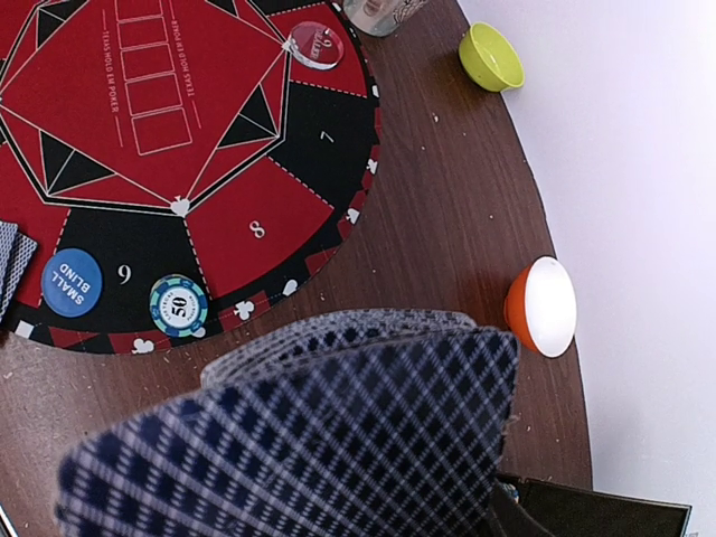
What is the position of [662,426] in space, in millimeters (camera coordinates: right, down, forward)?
(453, 243, 414)

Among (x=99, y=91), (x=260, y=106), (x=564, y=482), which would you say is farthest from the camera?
(x=564, y=482)

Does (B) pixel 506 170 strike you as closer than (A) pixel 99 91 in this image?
No

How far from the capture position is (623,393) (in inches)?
18.36

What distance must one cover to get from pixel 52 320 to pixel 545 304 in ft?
1.66

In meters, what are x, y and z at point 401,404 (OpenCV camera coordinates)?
(0.005, 0.017, 0.045)

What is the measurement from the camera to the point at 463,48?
0.45 metres

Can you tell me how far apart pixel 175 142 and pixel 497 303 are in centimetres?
37.9

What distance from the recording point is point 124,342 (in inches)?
9.00

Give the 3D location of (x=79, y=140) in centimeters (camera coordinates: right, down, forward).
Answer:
(-22.0, -9.8, 22.7)

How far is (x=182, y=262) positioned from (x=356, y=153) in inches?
7.56

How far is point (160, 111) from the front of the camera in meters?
0.27

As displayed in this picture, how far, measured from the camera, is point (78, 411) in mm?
203

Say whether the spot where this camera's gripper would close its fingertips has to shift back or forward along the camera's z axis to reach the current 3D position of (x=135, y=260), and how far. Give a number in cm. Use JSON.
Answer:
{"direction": "forward", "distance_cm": 15.1}

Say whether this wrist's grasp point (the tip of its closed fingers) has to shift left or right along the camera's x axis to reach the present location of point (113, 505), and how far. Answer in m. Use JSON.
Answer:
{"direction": "left", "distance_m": 0.030}

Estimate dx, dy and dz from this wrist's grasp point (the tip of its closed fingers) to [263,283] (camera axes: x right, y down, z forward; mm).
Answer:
(-80, -41, 199)

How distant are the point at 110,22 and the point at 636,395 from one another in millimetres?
797

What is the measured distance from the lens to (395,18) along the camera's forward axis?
372 mm

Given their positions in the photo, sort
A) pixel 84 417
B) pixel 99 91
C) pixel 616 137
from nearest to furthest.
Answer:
pixel 84 417 → pixel 99 91 → pixel 616 137

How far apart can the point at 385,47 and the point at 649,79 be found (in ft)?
1.15

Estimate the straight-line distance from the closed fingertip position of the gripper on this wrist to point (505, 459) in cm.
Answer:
40.0

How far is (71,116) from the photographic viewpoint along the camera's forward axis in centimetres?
22.4

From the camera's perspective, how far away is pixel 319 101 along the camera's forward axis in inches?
13.68

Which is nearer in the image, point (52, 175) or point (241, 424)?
point (241, 424)

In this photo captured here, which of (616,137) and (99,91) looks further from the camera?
(616,137)

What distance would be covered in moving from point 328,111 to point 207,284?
20.2cm

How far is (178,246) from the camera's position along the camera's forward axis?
0.855 ft
